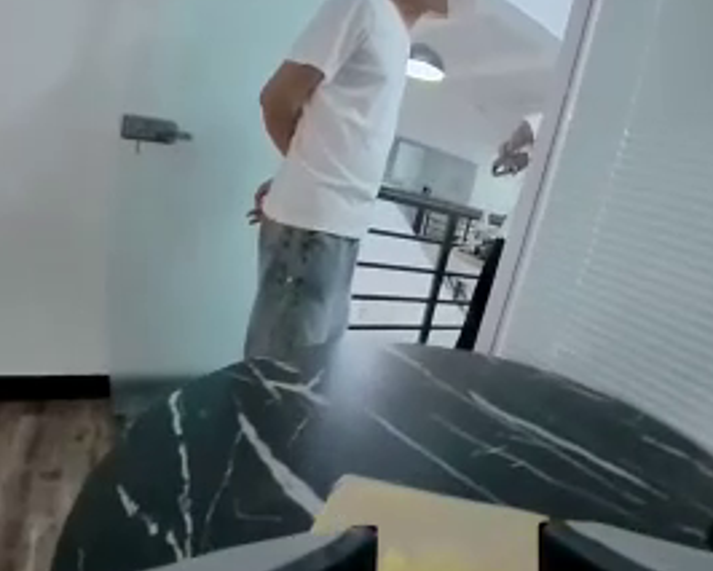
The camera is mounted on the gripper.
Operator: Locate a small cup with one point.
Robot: not visible
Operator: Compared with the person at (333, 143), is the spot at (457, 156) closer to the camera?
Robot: no
